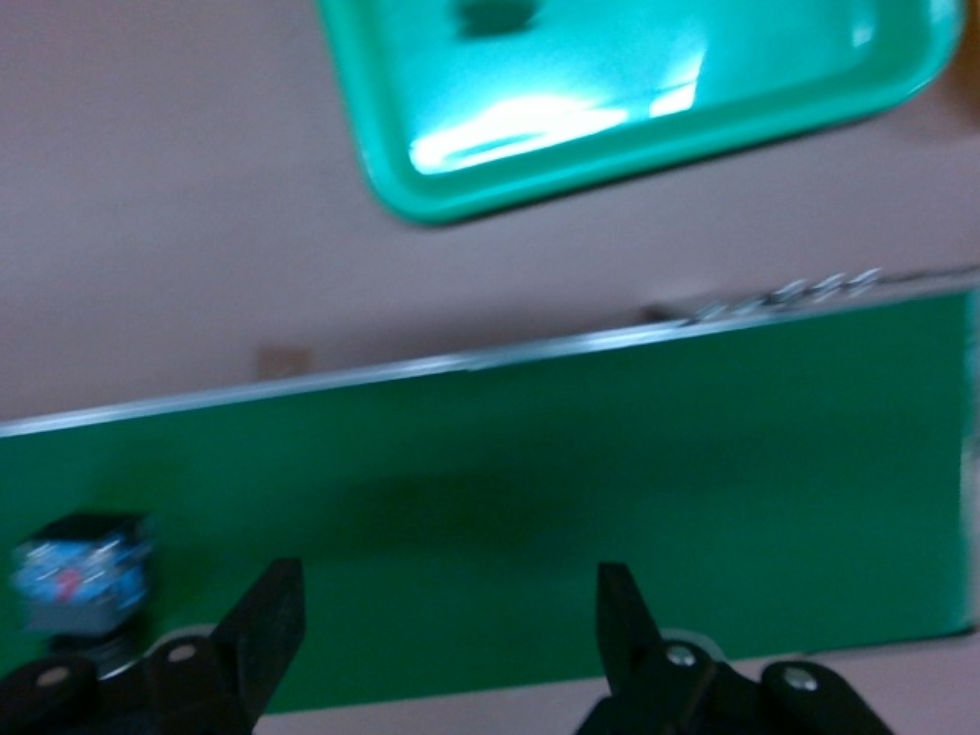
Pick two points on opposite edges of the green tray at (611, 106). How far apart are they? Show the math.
Real span: about 22.8 cm
Edge pixels: (346, 112), (878, 112)
Apparent span = 878 - 346 = 532 px
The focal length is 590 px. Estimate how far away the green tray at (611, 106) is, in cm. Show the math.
Distance from the camera = focal length * real span / apparent span = 590 * 22.8 / 532 = 25.3 cm
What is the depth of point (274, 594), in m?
0.134
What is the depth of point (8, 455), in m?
0.243
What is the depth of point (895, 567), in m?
0.247
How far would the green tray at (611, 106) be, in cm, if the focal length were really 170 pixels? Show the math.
Distance from the camera = focal length * real span / apparent span = 170 * 22.8 / 532 = 7.3 cm
